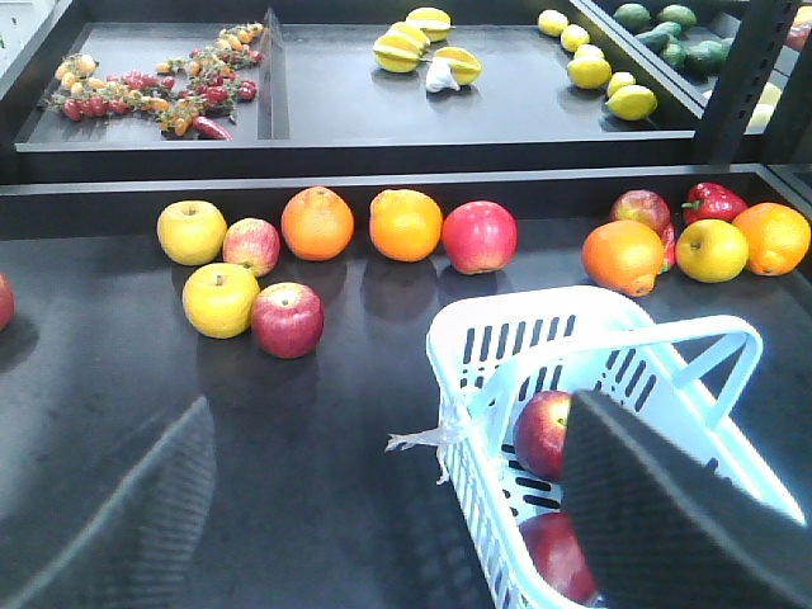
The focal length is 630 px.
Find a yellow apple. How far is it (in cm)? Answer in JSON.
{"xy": [193, 227], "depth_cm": 74.6}
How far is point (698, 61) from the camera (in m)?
1.331
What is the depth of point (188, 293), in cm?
66.7
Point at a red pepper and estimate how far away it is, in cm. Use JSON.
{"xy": [712, 199], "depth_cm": 86.1}
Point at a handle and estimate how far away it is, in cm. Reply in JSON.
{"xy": [740, 336], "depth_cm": 42.3}
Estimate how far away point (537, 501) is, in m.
0.566
